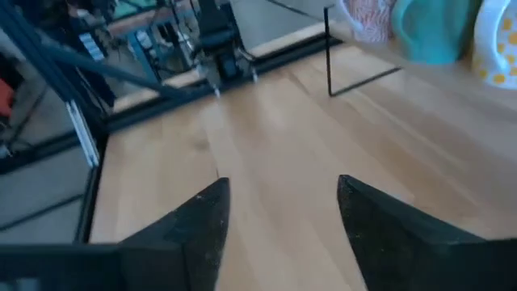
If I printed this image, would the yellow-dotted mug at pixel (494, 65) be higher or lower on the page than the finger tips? higher
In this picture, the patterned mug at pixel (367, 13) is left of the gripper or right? right
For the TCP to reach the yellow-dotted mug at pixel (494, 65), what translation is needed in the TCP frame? right: 8.1 inches; up: 1.7 inches; forward: 6.0 inches
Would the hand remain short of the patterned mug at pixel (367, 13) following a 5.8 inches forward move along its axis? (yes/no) yes
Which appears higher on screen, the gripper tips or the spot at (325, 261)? the gripper tips
